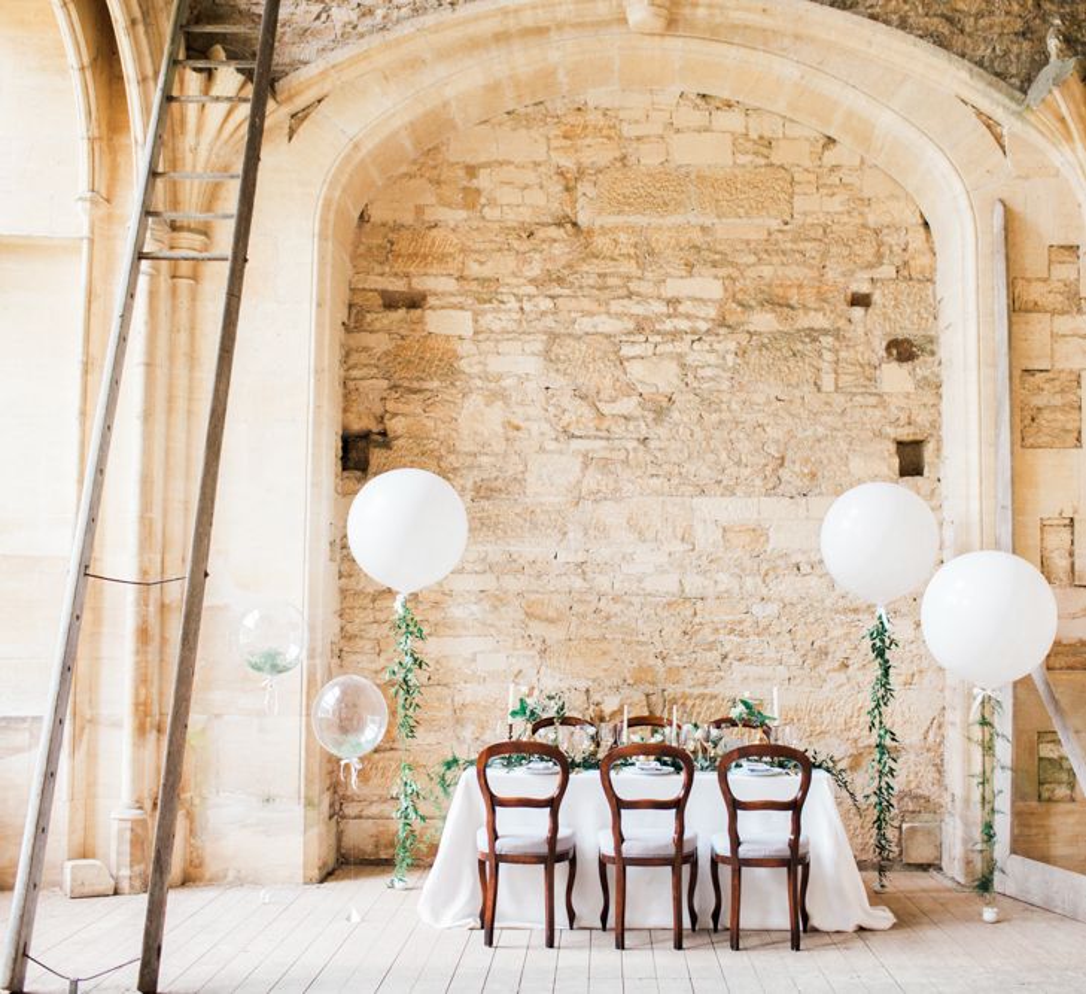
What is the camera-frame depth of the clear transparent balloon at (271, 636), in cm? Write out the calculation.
Edges: (270, 603), (270, 679)
True size parallel to the image plane ≈ 32.1 cm
Apparent size = 679 - 603 = 76 px
Focal length ≈ 1080 px
Depth = focal length * true size / apparent size = 1080 * 32.1 / 76 = 456.2 cm
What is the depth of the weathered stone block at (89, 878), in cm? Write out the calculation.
Edges: (63, 881), (115, 881)
True size parallel to the image plane ≈ 25.1 cm
Apparent size = 115 - 63 = 52 px
Depth = focal length * true size / apparent size = 1080 * 25.1 / 52 = 521.3 cm
